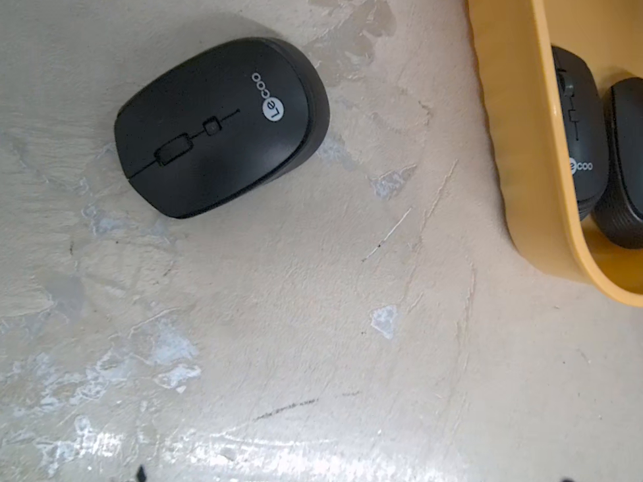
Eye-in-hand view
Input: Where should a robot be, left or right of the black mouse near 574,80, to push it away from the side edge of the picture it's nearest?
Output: Right.
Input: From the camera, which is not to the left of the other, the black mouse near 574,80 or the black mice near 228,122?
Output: The black mouse.
